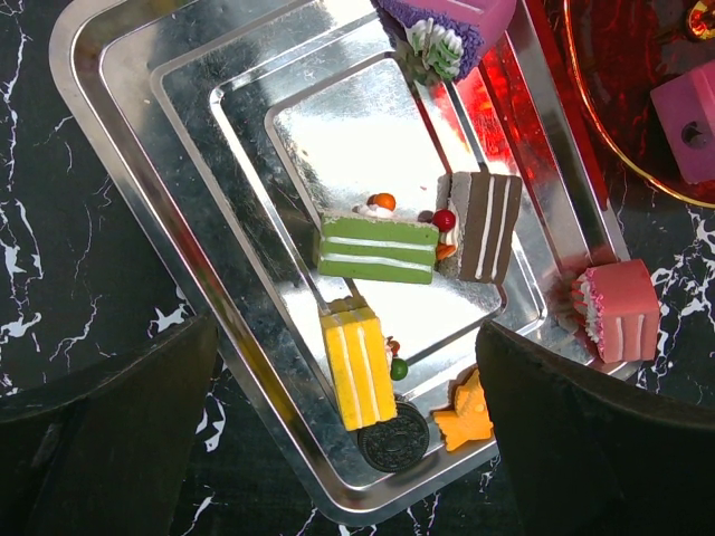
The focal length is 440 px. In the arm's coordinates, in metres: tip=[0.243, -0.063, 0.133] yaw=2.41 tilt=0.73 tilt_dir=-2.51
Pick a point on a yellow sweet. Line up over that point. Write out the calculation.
Yellow sweet: at (353, 340)
Spot straight below the gripper: (312, 272)
Error right in the image ≈ 0.019 m
Error up in the image ≈ -0.034 m
Image right, in the arm's axes = (cos(yaw), sin(yaw)) = (cos(2.41), sin(2.41)) = (-0.744, 0.668)
Image up, in the arm's axes = (-sin(yaw), cos(yaw)) = (-0.668, -0.744)
Move = error right × image right + error up × image up = 0.019 × (-0.744, 0.668) + (-0.034) × (-0.668, -0.744) = (0.009, 0.038) m
Target = tip + move = (0.243, -0.063) + (0.009, 0.038) = (0.252, -0.025) m
Distance to move = √(0.009² + 0.038²) = 0.039 m
Lined up before the move (within 0.02 m)? 0.039 ≥ 0.02, so no
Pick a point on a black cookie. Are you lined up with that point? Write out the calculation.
Black cookie: at (393, 446)
Spot straight below the gripper: (312, 272)
Error right in the image ≈ 0.049 m
Error up in the image ≈ -0.111 m
Image right, in the arm's axes = (cos(yaw), sin(yaw)) = (cos(2.41), sin(2.41)) = (-0.744, 0.668)
Image up, in the arm's axes = (-sin(yaw), cos(yaw)) = (-0.668, -0.744)
Move = error right × image right + error up × image up = 0.049 × (-0.744, 0.668) + (-0.111) × (-0.668, -0.744) = (0.038, 0.115) m
Target = tip + move = (0.243, -0.063) + (0.038, 0.115) = (0.281, 0.052) m
Distance to move = √(0.038² + 0.115²) = 0.121 m
Lined up (within 0.02 m)? 0.121 ≥ 0.02, so no
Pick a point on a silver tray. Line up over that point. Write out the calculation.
Silver tray: at (237, 117)
Spot straight below the gripper: (312, 272)
Error right in the image ≈ -0.042 m
Error up in the image ≈ 0.089 m
Image right, in the arm's axes = (cos(yaw), sin(yaw)) = (cos(2.41), sin(2.41)) = (-0.744, 0.668)
Image up, in the arm's axes = (-sin(yaw), cos(yaw)) = (-0.668, -0.744)
Move = error right × image right + error up × image up = -0.042 × (-0.744, 0.668) + 0.089 × (-0.668, -0.744) = (-0.028, -0.094) m
Target = tip + move = (0.243, -0.063) + (-0.028, -0.094) = (0.215, -0.157) m
Distance to move = √((-0.028)² + (-0.094)²) = 0.098 m
Lined up before the move (within 0.02 m)? 0.098 ≥ 0.02, so no
